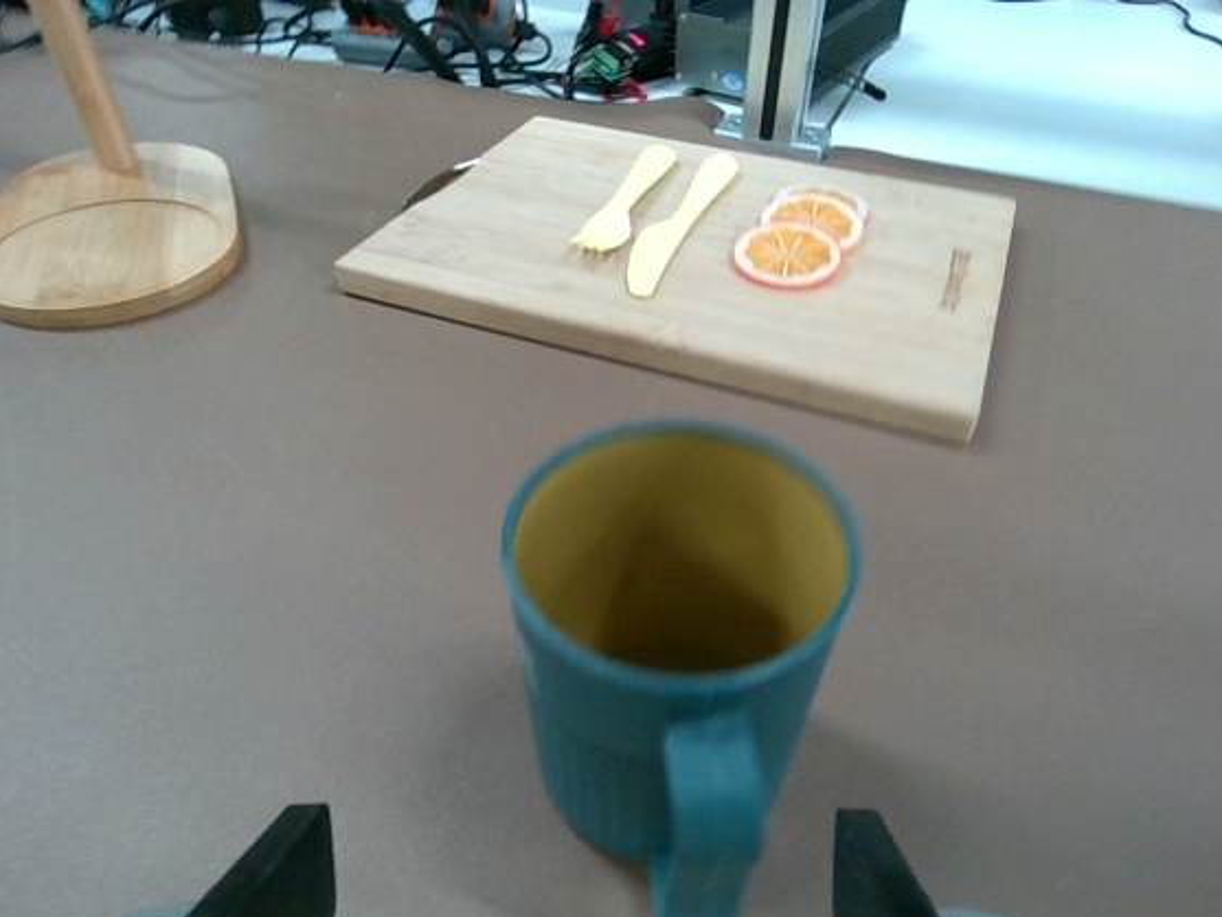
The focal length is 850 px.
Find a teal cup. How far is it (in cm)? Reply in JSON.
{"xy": [685, 560], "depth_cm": 24.7}
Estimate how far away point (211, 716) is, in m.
0.272
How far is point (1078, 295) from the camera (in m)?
0.463
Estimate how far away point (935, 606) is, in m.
0.308
